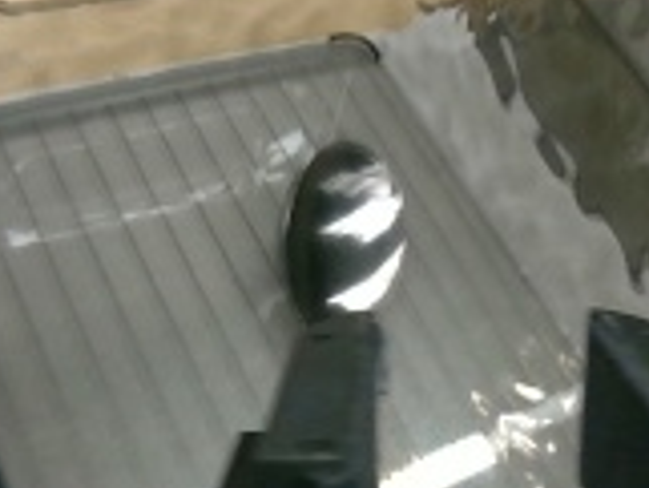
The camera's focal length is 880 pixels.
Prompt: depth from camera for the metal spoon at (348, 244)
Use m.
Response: 0.217 m

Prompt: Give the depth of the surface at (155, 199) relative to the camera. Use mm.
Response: 242 mm

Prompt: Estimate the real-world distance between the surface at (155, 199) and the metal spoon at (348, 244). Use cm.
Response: 5.8 cm

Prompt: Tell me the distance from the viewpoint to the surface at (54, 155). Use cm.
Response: 24.4 cm

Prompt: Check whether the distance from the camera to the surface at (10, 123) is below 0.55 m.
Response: Yes

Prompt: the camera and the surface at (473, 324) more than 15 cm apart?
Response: Yes

